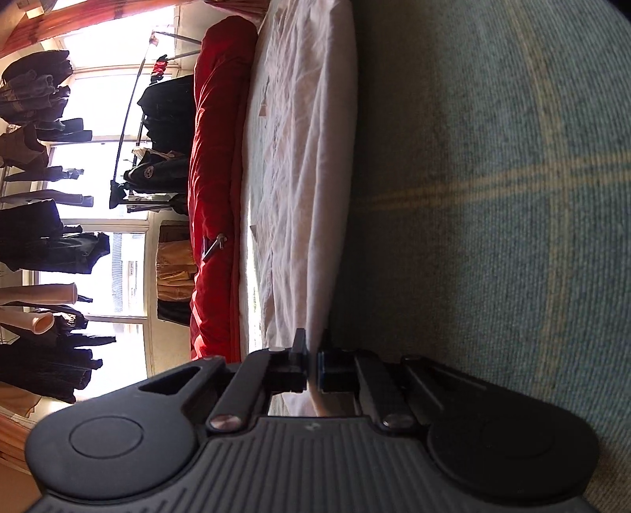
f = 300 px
Q: In this image, which is closer: pixel (379, 248) or pixel (432, 61)?
A: pixel (432, 61)
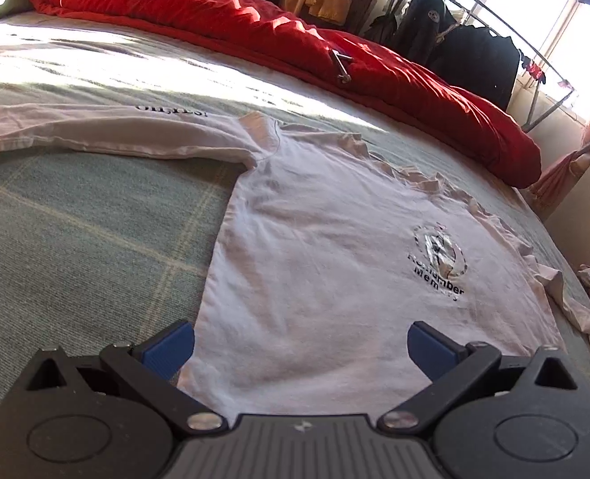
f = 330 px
Q: In this image, which is closer: pixel (270, 242) or pixel (226, 148)?
A: pixel (270, 242)
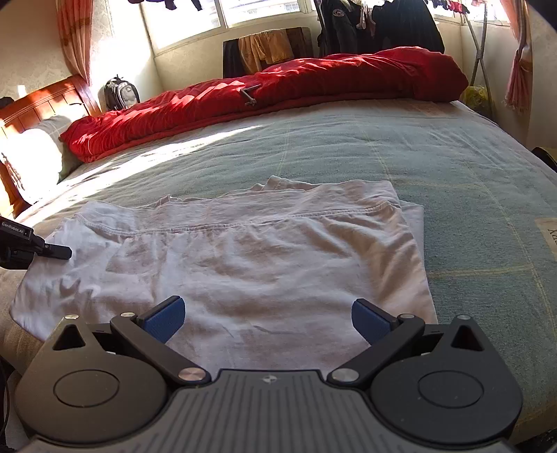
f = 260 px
Q: In this image, which is closer: pixel (442, 192) or pixel (393, 346)?
A: pixel (393, 346)
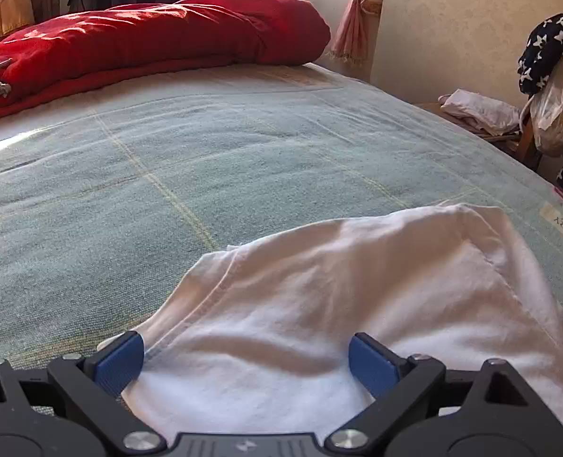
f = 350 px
Q: In this image, which is closer: pixel (321, 339) or pixel (237, 9)?
A: pixel (321, 339)
